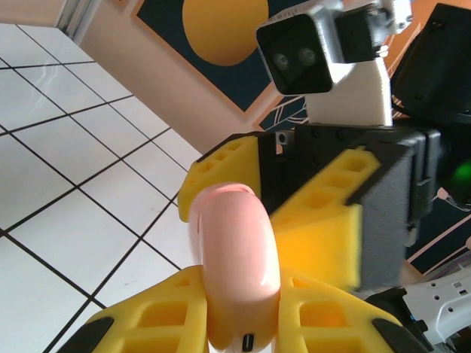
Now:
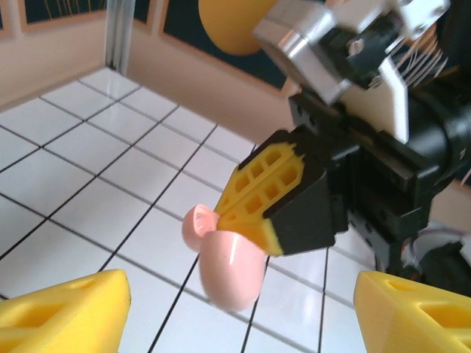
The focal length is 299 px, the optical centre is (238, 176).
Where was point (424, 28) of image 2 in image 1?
moved
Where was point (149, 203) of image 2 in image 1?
[72, 183]
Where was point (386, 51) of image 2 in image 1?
moved
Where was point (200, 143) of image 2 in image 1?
[149, 138]
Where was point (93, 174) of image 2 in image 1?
[4, 129]
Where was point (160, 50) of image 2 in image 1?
[128, 33]
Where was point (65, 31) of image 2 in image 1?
out of view
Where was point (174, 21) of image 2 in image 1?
[152, 9]
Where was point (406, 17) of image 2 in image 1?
moved
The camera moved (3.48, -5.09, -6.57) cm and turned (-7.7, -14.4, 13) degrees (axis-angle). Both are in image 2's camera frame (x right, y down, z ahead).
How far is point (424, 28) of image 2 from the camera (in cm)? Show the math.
Match in image 1: it moved, so can't triangulate
Depth ~ 10.7 cm
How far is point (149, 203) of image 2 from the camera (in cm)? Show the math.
Match in image 1: (72, 183)
Lens distortion: small
Corrected for the turn = (72, 183) rotated by (7.7, 14.4, -13) degrees = (160, 170)
Disparity in y = 170 - 203 = -33 px
Pixels from centre = 170 - 176 = -6 px
Depth = (focal length * move down - pixels from centre * move ahead) / disparity = (299 * (-5.09) - (-6) * (-6.57)) / (-33) = (-1521.91 - 39.42) / (-33) = -1561.33 / (-33) = 47.3 cm
